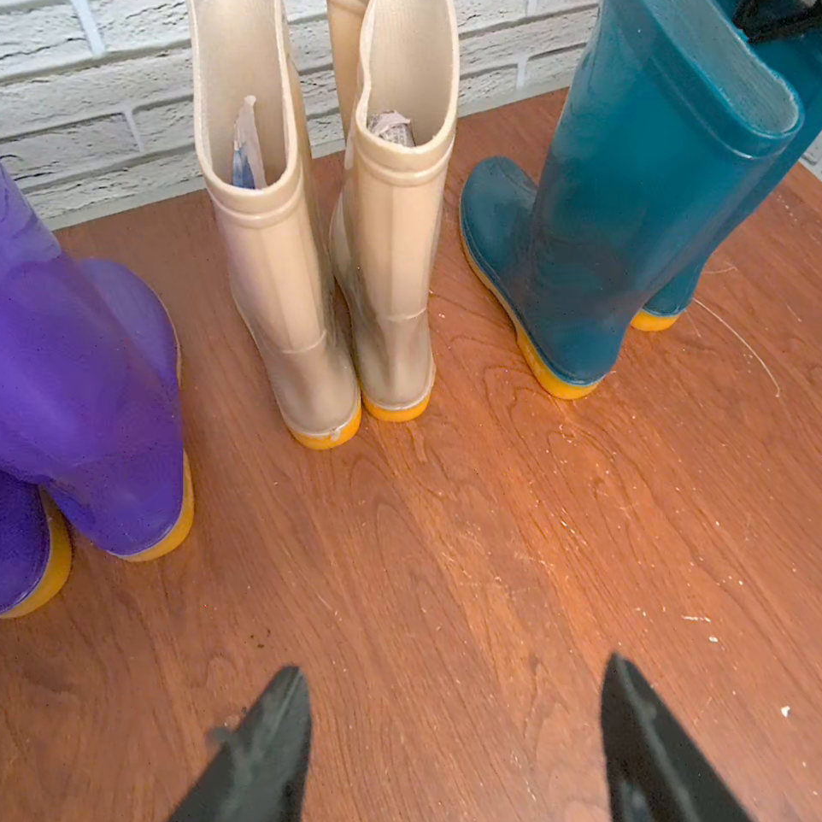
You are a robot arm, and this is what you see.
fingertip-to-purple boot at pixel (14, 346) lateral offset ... Left by 15.5 cm
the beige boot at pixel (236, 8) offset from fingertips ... Left by 11.3 cm / up by 10.3 cm / forward by 27.3 cm
